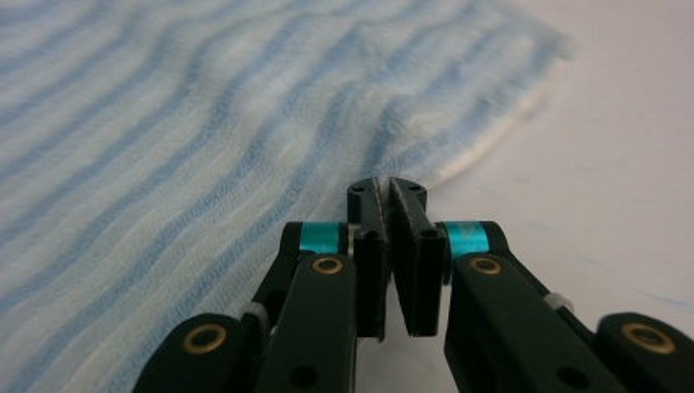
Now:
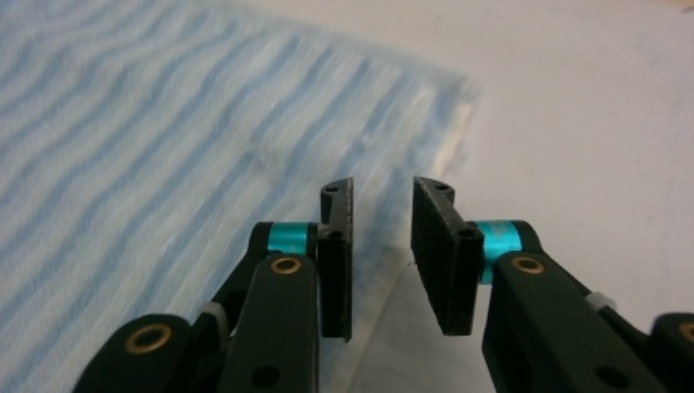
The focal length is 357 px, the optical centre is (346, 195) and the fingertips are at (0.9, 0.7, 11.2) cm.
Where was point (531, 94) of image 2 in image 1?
[630, 60]
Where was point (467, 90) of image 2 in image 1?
[567, 48]
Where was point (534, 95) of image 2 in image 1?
[634, 61]
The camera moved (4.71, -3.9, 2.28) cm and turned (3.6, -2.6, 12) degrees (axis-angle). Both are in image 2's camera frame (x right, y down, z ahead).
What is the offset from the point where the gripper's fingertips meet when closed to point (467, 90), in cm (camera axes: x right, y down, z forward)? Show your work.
Same point in image 1: (567, 48)
Lens distortion: small
Corrected for the turn = (567, 48) rotated by (-3.6, 2.6, -12) degrees = (550, 26)
Shift in x = 550 - 467 = 83 px
Pixels from centre = 550 - 346 = 204 px
Depth = (focal length * move right - pixels from centre * move ahead) / shift = (357 * 4.71 - 204 * 2.28) / 83 = (1681.47 - 465.12) / 83 = 1216.35 / 83 = 14.7 cm
Right of the camera = (x - centre x) * depth / focal length = (467 - 346) * 14.7 / 357 = 5.0 cm
Down from the camera = (y - centre y) * depth / focal length = (90 - 195) * 14.7 / 357 = -4.3 cm
Offset = (right, down, depth) - fingertips = (5.0, -4.3, 14.7) - (0.9, 0.7, 11.2) = (4.1, -5.0, 3.5) cm
If I closed now, would that point be between the fingertips? no
